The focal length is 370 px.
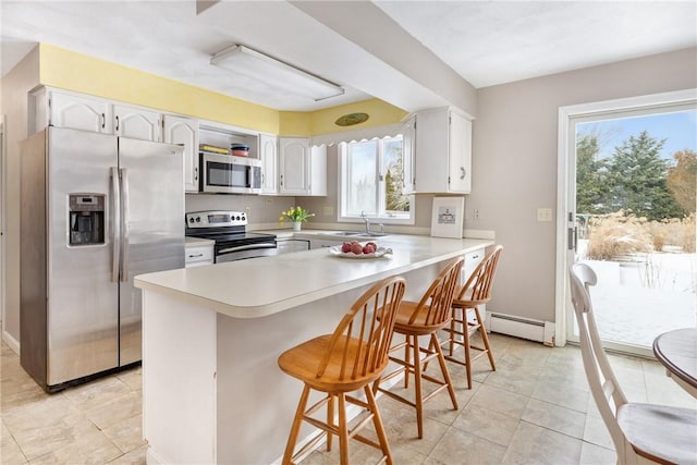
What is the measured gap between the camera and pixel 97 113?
298 cm

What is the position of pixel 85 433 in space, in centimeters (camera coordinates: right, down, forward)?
(-141, 108, 197)

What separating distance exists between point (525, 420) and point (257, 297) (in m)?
1.76

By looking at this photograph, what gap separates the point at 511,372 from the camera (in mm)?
2705

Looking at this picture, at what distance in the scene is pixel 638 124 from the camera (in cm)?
296

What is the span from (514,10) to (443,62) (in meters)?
0.82

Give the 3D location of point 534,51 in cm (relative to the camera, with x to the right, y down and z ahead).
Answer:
(139, -136, 277)

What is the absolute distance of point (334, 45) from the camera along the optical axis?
202 centimetres

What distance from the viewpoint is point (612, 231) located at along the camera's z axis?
121 inches

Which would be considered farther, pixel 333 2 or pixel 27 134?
pixel 27 134

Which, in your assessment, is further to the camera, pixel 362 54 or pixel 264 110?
pixel 264 110

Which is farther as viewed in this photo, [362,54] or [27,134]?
[27,134]

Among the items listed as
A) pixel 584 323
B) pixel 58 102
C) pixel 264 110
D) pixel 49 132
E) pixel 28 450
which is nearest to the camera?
pixel 584 323

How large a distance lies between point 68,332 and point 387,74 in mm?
2727

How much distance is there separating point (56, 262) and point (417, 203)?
10.5ft

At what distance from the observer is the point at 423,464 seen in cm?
174

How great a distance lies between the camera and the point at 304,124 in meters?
4.61

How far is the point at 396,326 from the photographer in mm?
2008

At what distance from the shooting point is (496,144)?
353cm

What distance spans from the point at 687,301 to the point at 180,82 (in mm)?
4707

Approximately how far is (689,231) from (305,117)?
12.8 ft

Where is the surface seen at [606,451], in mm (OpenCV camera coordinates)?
(1275, 1083, 1825)

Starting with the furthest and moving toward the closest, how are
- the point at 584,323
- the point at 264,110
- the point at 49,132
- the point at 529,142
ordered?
the point at 264,110 → the point at 529,142 → the point at 49,132 → the point at 584,323
